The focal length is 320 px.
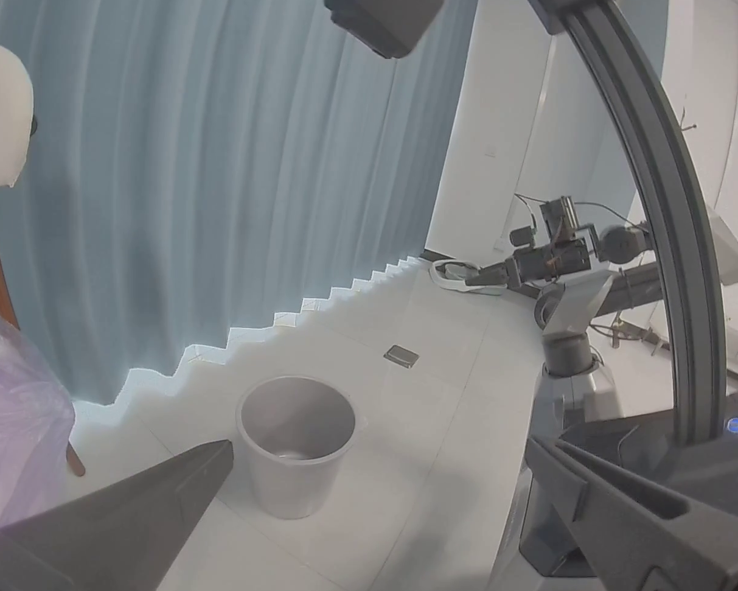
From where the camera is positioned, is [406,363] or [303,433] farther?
[406,363]

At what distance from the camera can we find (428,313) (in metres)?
1.65

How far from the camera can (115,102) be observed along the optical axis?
471mm

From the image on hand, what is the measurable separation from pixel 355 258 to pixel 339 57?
939 millimetres

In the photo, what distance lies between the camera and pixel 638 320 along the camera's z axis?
1890 mm

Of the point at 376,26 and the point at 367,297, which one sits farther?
the point at 367,297

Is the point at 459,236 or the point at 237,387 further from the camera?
the point at 459,236

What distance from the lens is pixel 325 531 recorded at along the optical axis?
22.21 inches

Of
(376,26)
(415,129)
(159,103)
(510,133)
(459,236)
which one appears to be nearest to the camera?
(376,26)

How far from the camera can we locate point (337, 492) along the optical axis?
658 millimetres

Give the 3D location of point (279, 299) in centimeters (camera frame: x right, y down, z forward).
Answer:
(-36.3, 1.9, 125.6)

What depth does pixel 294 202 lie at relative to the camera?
3.662ft

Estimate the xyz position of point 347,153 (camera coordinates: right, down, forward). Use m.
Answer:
(-0.090, -0.594, 1.246)

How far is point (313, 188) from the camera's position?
1.14 metres

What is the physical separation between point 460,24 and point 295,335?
7.154ft

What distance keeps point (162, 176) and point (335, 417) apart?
0.66 metres

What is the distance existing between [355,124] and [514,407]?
126.8 cm

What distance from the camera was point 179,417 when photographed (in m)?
0.74

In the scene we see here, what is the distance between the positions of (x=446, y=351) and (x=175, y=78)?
1.31 m

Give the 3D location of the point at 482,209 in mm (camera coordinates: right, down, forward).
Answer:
(865, -654, 2268)

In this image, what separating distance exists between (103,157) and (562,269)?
0.90m

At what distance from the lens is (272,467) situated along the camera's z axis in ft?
1.54

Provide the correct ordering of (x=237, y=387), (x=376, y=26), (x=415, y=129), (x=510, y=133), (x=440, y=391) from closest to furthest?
(x=376, y=26), (x=237, y=387), (x=440, y=391), (x=415, y=129), (x=510, y=133)
